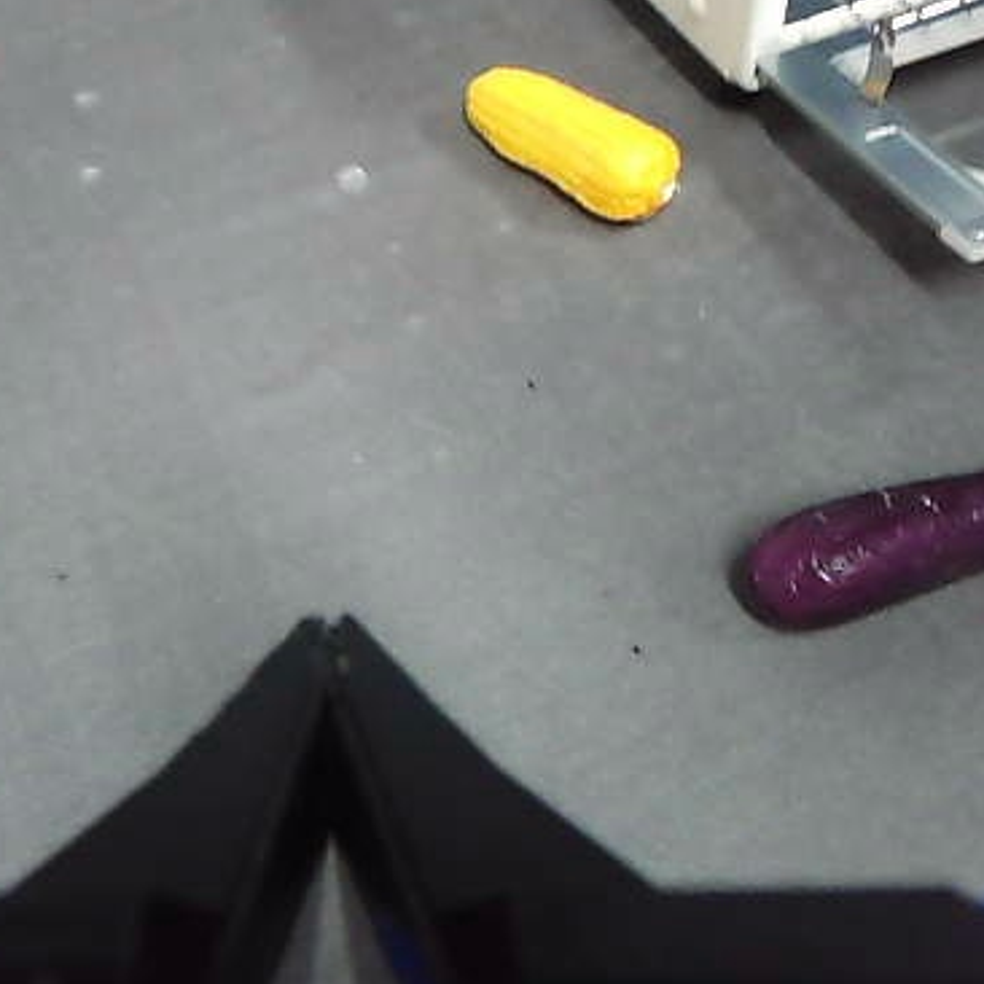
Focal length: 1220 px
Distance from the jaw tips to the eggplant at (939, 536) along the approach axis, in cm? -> 27.5 cm.
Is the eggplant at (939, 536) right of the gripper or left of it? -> The eggplant at (939, 536)? right.
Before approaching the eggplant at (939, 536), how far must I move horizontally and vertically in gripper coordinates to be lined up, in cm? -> It's 20.9 cm right and 11.7 cm down.
